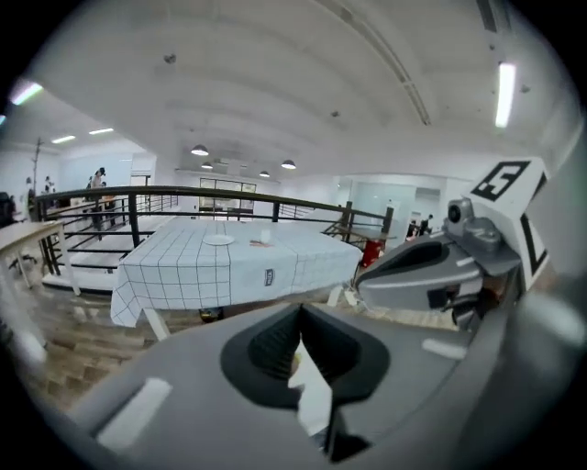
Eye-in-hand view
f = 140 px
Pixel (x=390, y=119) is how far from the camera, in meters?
2.411
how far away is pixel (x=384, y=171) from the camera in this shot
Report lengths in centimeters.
277.7
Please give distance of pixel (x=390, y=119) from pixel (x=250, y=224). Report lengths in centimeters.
403.0
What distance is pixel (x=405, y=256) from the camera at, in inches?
4.8
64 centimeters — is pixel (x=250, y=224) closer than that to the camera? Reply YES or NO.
NO
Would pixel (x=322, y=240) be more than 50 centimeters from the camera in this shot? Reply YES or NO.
YES
